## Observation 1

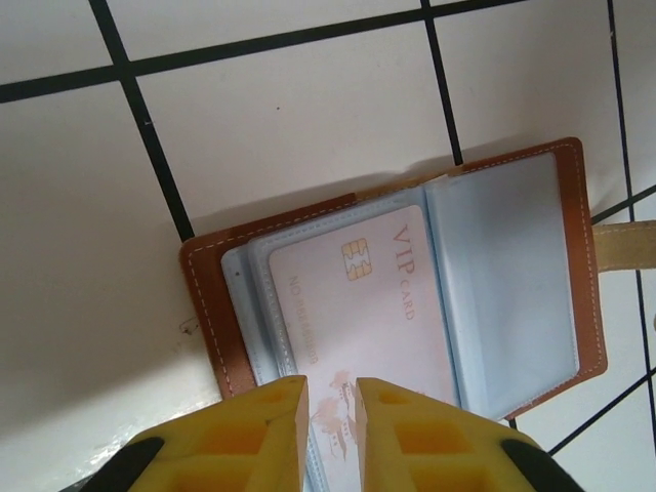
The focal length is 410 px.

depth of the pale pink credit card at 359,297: 0.124 metres.
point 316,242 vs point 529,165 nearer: Point 316,242.
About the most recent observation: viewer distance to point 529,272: 0.160 metres.
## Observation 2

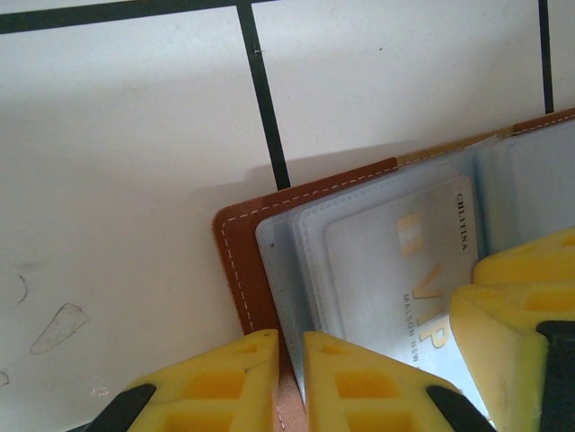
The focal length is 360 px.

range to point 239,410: 0.056 metres.
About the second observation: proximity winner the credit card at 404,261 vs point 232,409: Point 232,409.
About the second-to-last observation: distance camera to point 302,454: 0.082 metres.
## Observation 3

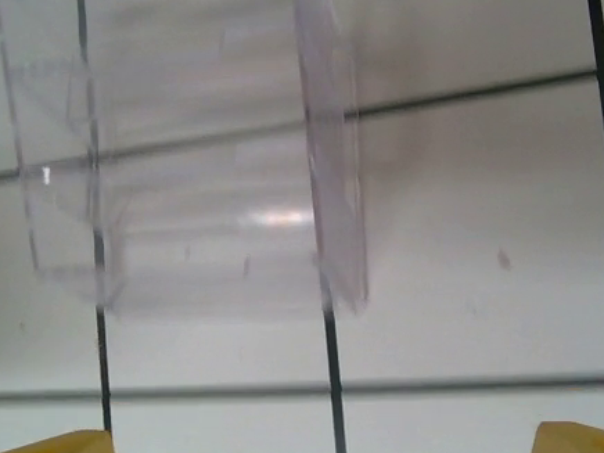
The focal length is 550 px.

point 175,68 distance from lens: 0.228 metres.
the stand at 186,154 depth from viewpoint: 0.224 metres.
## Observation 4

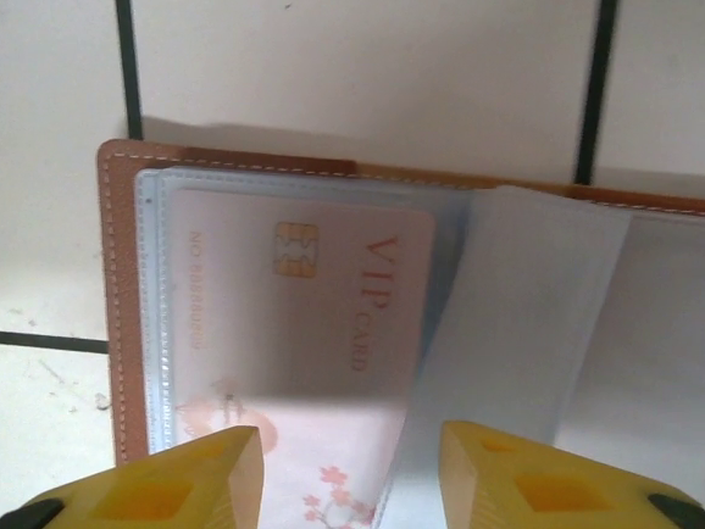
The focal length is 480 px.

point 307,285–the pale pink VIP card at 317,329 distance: 0.010 metres.
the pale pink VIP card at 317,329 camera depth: 0.103 metres.
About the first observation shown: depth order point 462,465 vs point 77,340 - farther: Point 77,340.
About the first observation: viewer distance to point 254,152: 0.119 metres.
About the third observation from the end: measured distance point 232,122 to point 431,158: 0.060 metres.
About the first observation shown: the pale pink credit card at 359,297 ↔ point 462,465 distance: 0.069 metres.
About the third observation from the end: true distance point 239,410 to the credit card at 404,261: 0.062 metres.
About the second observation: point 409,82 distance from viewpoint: 0.107 metres.
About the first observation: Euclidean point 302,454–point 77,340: 0.067 metres.
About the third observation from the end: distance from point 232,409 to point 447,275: 0.076 metres.
